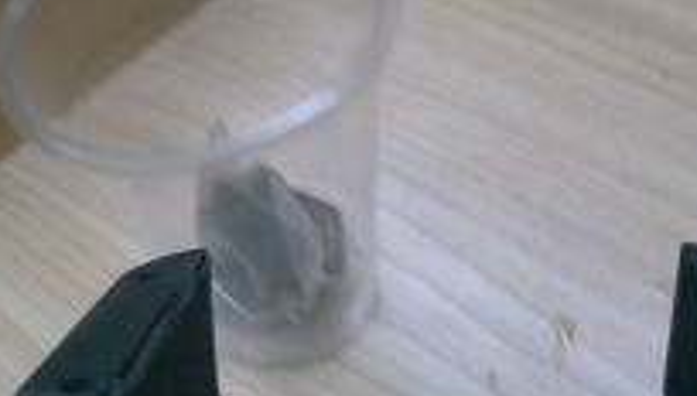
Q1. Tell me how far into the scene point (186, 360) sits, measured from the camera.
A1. around 8 cm

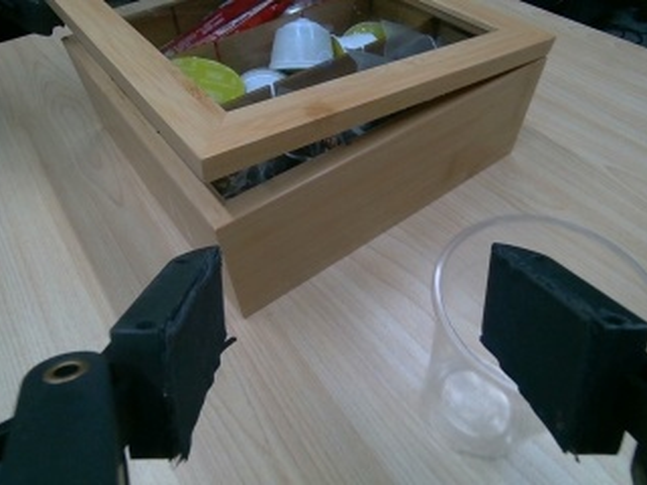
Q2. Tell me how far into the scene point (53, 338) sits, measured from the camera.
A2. around 23 cm

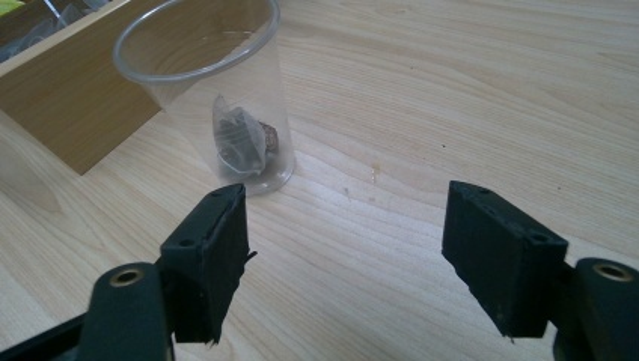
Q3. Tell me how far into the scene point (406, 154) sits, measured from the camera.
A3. around 20 cm

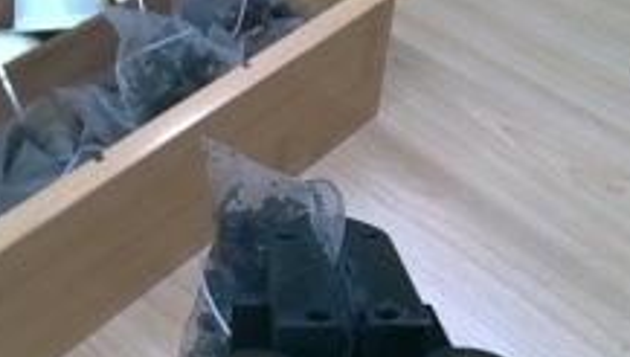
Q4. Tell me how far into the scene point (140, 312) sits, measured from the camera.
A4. around 26 cm

